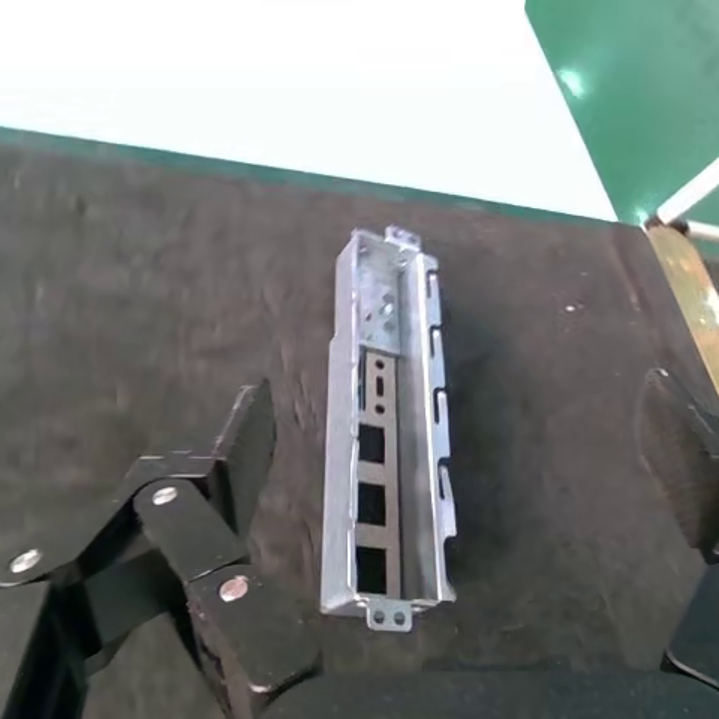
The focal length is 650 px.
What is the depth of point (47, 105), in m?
0.253
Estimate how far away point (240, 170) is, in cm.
25.2
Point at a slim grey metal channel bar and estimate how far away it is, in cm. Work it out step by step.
Location: (387, 486)
Opposite edges: (327, 427), (447, 430)
Size in the image = sqrt((447 - 327)^2 + (430 - 427)^2) = 120 px
Physical size ≈ 3.9 cm
Depth = focal length * physical size / size in the image = 650 * 3.9 / 120 = 21.1 cm
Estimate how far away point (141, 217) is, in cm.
22.0
